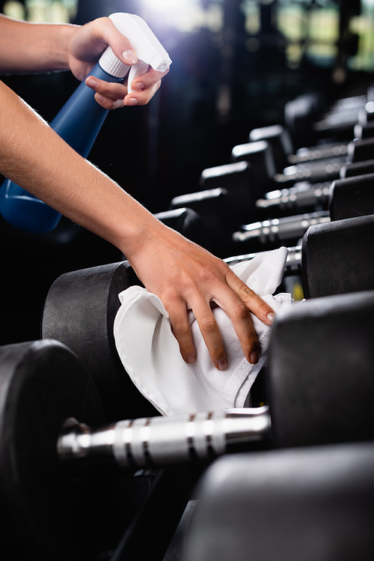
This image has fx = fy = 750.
deeper of the folded towel and the chrome dumbbell handle near 165,437: the folded towel
the chrome dumbbell handle near 165,437 width across: 3.2 cm
depth to the white spray nozzle: 76.7 cm
distance from the folded towel near 164,353 to the chrome dumbbell handle near 165,437: 12.3 cm
